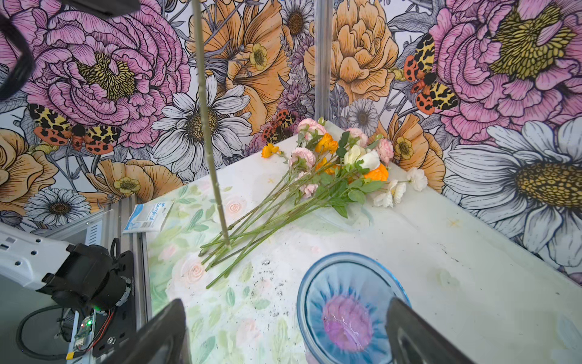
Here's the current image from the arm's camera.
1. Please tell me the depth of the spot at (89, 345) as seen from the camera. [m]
0.382 m.
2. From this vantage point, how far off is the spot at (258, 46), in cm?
59.1 cm.
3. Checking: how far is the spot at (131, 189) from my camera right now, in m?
0.638 m.
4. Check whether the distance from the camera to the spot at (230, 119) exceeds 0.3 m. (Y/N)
Y.
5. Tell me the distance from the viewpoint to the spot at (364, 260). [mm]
209 mm.
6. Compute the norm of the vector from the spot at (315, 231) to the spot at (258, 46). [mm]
519 mm.
